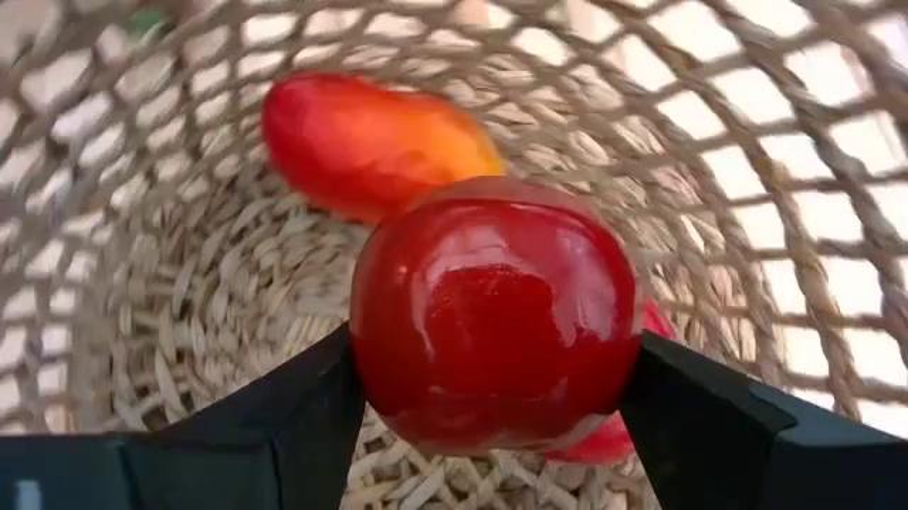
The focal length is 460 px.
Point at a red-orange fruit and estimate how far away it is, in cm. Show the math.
Position in the image: (376, 142)
Endpoints: (364, 222), (396, 90)
Apparent size = sqrt((396 - 364)**2 + (222 - 90)**2) = 136 px
Actual size ~ 6.1 cm
Distance = focal length * actual size / apparent size = 460 * 6.1 / 136 = 20.6 cm
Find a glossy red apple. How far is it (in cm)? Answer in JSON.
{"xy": [493, 312], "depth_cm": 8.0}
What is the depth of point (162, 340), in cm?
23.1
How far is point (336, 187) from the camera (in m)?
0.201
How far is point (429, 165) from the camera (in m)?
0.197
